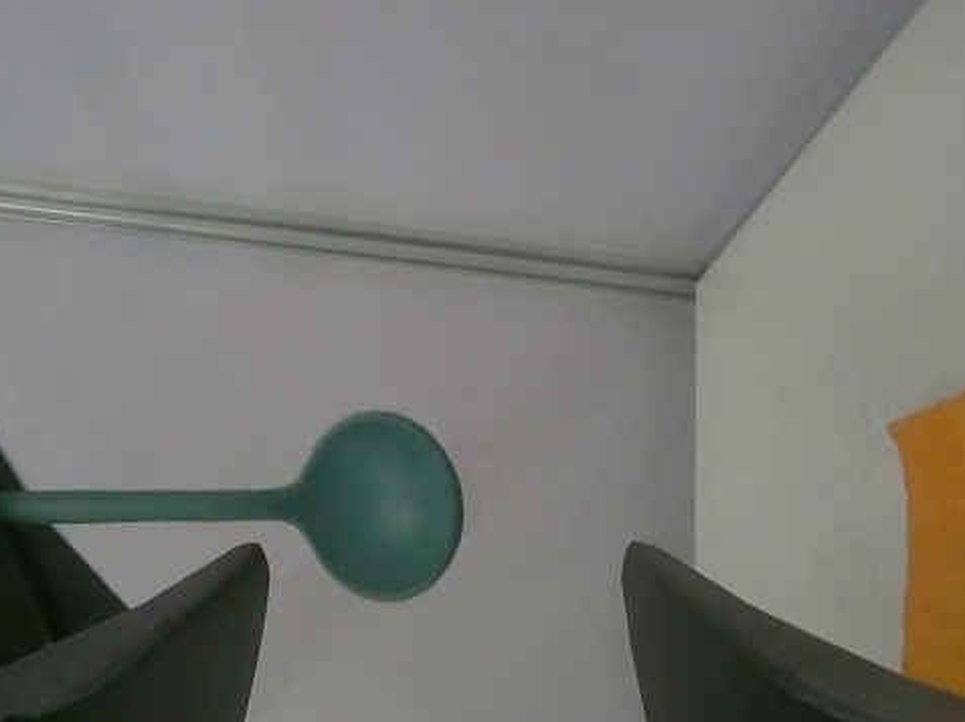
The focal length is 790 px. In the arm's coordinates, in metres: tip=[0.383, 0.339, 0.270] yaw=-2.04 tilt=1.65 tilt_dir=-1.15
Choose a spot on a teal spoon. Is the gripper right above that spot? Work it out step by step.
Teal spoon: pixel (375, 500)
Spot straight below the gripper: right of the image
Offset right in the image: about 0.004 m
Offset up in the image: about 0.019 m
Image right, in the arm's axes = (cos(yaw), sin(yaw)) = (cos(-2.04), sin(-2.04)) = (-0.452, -0.892)
Image up, in the arm's axes = (-sin(yaw), cos(yaw)) = (0.892, -0.452)
Move = offset right * image right + offset up * image up = 0.004 * (-0.452, -0.892) + 0.019 * (0.892, -0.452) = (0.015, -0.012) m
Target = tip + move = (0.383, 0.339) + (0.015, -0.012) = (0.398, 0.327) m
Distance to move = sqrt(0.015^2 + (-0.012)^2) = 0.019 m
Lined up (within 0.02 m)? 0.019 < 0.02, so yes
